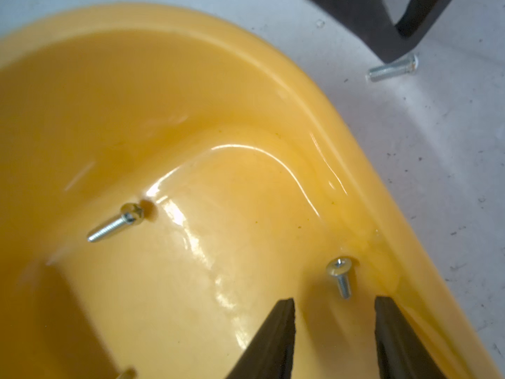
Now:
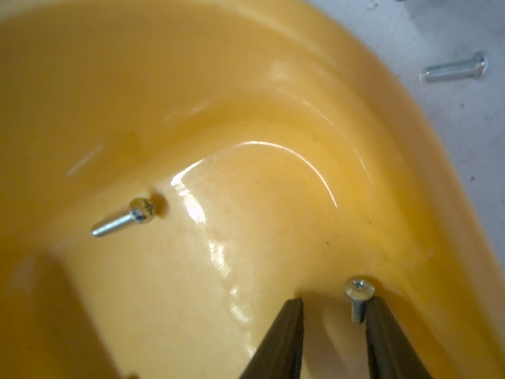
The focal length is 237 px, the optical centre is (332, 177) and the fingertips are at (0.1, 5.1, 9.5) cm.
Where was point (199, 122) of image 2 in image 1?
[178, 132]
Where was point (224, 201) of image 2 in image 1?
[205, 200]
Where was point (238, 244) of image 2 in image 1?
[220, 237]
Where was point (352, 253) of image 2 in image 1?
[323, 234]
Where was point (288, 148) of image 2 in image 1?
[258, 148]
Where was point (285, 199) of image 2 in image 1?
[258, 192]
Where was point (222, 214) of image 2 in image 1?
[204, 211]
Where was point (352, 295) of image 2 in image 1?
[335, 273]
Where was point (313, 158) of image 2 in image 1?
[281, 154]
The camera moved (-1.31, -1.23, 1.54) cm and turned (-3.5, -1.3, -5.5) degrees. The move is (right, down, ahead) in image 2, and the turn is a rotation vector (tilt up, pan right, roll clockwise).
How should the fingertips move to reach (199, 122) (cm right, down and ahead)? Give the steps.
In image 1: (178, 132)
Lens distortion: small
Without the rotation = (178, 132) rotated by (3.5, 1.3, 5.5) degrees = (189, 103)
Disparity in y = 103 − 122 = -19 px
Pixels from centre = 103 − 177 = -74 px
Depth = (focal length × move down − pixels from centre × move ahead) ÷ disparity = (237 × (-1.23) − (-74) × 1.54) ÷ (-19) = (-291.51 − (-113.96)) ÷ (-19) = -177.55 ÷ (-19) = 9.3 cm
Right of the camera ≈ -5.3 cm
Down from the camera ≈ -2.0 cm
From the fingertips = (right, down, depth) − fingertips = (-5.3, -2.0, 9.3) − (0.1, 5.1, 9.5) = (-5.4, -7.1, -0.2) cm
Would the fingertips close on that exact spot? no
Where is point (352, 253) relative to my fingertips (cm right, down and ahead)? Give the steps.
In image 1: (323, 234)
Lens distortion: small
Without the rotation = (323, 234) rotated by (3.5, 1.3, 5.5) degrees = (324, 218)
Disparity in y = 218 − 253 = -35 px
Pixels from centre = 218 − 177 = 41 px
Depth = (focal length × move down − pixels from centre × move ahead) ÷ disparity = (237 × (-1.23) − 41 × 1.54) ÷ (-35) = (-291.51 − 63.14) ÷ (-35) = -354.65 ÷ (-35) = 10.1 cm
Right of the camera ≈ 0.8 cm
Down from the camera ≈ 3.0 cm
From the fingertips = (right, down, depth) − fingertips = (0.8, 3.0, 10.1) − (0.1, 5.1, 9.5) = (0.7, -2.1, 0.6) cm
Would the fingertips close on that exact spot? maybe
